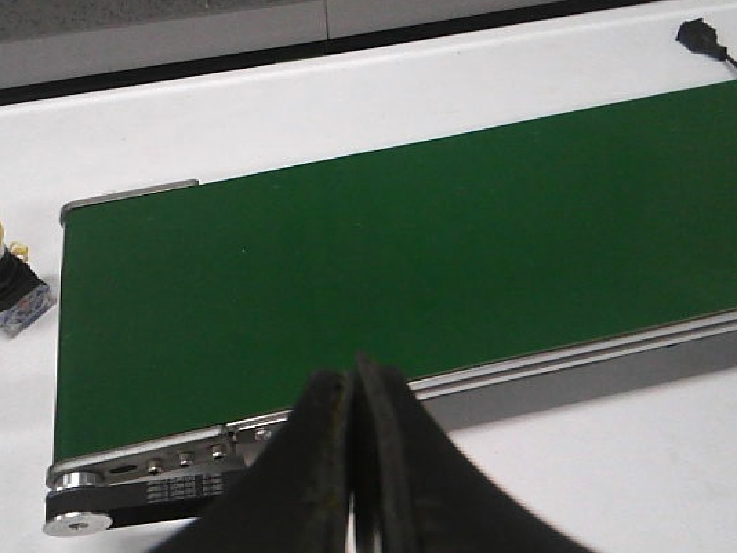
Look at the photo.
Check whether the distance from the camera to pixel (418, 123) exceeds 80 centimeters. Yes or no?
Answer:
no
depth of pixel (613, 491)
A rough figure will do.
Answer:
The depth is 35 centimeters.
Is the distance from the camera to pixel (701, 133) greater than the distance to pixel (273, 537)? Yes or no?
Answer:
yes
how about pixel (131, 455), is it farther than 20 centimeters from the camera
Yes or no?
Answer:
yes
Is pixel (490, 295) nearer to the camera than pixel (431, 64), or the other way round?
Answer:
Pixel (490, 295) is nearer the lens.
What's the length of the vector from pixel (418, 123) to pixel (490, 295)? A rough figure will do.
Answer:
Close to 21 centimeters.
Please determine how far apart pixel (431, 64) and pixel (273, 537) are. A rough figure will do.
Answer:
Looks like 52 centimeters.
